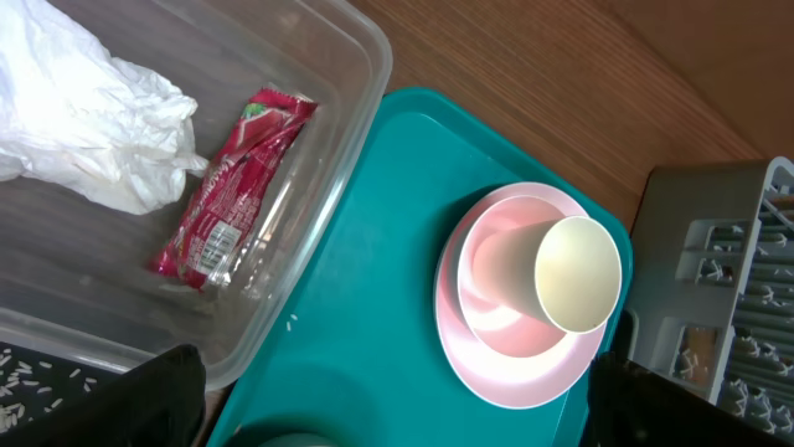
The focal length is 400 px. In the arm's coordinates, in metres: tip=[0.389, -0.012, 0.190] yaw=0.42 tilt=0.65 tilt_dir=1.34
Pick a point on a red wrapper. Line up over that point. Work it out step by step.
Red wrapper: at (221, 212)
Going straight down, the gripper lands at: (276, 284)
Error right in the picture: about -0.035 m
Error up in the picture: about 0.046 m
Picture right, in the arm's axes = (cos(yaw), sin(yaw)) = (cos(0.42), sin(0.42)) = (0.913, 0.408)
Picture up, in the arm's axes = (-sin(yaw), cos(yaw)) = (-0.408, 0.913)
Move = error right * picture right + error up * picture up = -0.035 * (0.913, 0.408) + 0.046 * (-0.408, 0.913) = (-0.051, 0.028) m
New position = tip + move = (0.389, -0.012) + (-0.051, 0.028) = (0.338, 0.016) m
Distance to move = sqrt((-0.051)^2 + 0.028^2) = 0.058 m
Lined up already (within 0.02 m)? 0.058 >= 0.02, so no
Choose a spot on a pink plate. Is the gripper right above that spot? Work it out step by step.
Pink plate: at (514, 383)
Going straight down, the gripper lands at: (276, 284)
Error right in the picture: about 0.197 m
Error up in the picture: about -0.089 m
Picture right, in the arm's axes = (cos(yaw), sin(yaw)) = (cos(0.42), sin(0.42)) = (0.913, 0.408)
Picture up, in the arm's axes = (-sin(yaw), cos(yaw)) = (-0.408, 0.913)
Move = error right * picture right + error up * picture up = 0.197 * (0.913, 0.408) + (-0.089) * (-0.408, 0.913) = (0.216, -0.001) m
New position = tip + move = (0.389, -0.012) + (0.216, -0.001) = (0.605, -0.013) m
Distance to move = sqrt(0.216^2 + (-0.001)^2) = 0.216 m
Lined up (within 0.02 m)? 0.216 >= 0.02, so no
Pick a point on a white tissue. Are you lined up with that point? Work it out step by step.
White tissue: at (97, 128)
Going straight down, the gripper lands at: (276, 284)
Error right in the picture: about -0.095 m
Error up in the picture: about 0.085 m
Picture right, in the arm's axes = (cos(yaw), sin(yaw)) = (cos(0.42), sin(0.42)) = (0.913, 0.408)
Picture up, in the arm's axes = (-sin(yaw), cos(yaw)) = (-0.408, 0.913)
Move = error right * picture right + error up * picture up = -0.095 * (0.913, 0.408) + 0.085 * (-0.408, 0.913) = (-0.121, 0.039) m
New position = tip + move = (0.389, -0.012) + (-0.121, 0.039) = (0.268, 0.027) m
Distance to move = sqrt((-0.121)^2 + 0.039^2) = 0.127 m
Lined up (within 0.02 m)? 0.127 >= 0.02, so no
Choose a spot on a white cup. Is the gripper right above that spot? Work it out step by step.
White cup: at (547, 262)
Going straight down, the gripper lands at: (276, 284)
Error right in the picture: about 0.158 m
Error up in the picture: about 0.018 m
Picture right, in the arm's axes = (cos(yaw), sin(yaw)) = (cos(0.42), sin(0.42)) = (0.913, 0.408)
Picture up, in the arm's axes = (-sin(yaw), cos(yaw)) = (-0.408, 0.913)
Move = error right * picture right + error up * picture up = 0.158 * (0.913, 0.408) + 0.018 * (-0.408, 0.913) = (0.137, 0.081) m
New position = tip + move = (0.389, -0.012) + (0.137, 0.081) = (0.526, 0.069) m
Distance to move = sqrt(0.137^2 + 0.081^2) = 0.159 m
Lined up (within 0.02 m)? 0.159 >= 0.02, so no
